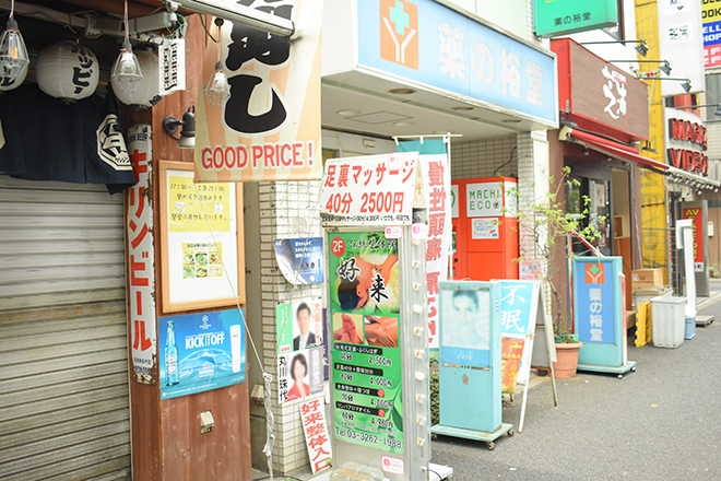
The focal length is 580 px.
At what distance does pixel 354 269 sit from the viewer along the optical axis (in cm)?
481

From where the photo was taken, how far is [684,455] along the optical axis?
557cm

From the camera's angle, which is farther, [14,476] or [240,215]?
[240,215]

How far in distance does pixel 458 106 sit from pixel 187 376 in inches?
191

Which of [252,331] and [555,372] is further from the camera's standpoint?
[555,372]

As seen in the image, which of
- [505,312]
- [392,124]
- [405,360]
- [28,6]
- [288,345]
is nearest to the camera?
[28,6]

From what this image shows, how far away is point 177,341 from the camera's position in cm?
462

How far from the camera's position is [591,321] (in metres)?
8.91

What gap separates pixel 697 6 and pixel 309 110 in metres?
13.7

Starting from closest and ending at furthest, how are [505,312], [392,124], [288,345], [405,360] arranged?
[405,360], [288,345], [505,312], [392,124]

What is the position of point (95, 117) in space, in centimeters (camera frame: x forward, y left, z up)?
(436, 198, 92)

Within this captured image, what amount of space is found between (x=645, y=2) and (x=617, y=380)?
1125 cm

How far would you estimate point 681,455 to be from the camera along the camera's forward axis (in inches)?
219

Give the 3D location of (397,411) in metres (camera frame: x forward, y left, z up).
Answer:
(4.57, -0.29, -1.34)

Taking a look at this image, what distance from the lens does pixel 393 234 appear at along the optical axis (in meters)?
4.51

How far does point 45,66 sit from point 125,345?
2.18 meters

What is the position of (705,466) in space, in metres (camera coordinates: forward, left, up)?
(5.30, -3.14, -2.05)

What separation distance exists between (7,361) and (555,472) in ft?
15.0

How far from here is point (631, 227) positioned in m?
14.7

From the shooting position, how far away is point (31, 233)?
4.17 meters

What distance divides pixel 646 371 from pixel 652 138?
30.5 feet

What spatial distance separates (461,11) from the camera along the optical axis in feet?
23.9

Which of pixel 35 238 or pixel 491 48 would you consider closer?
pixel 35 238
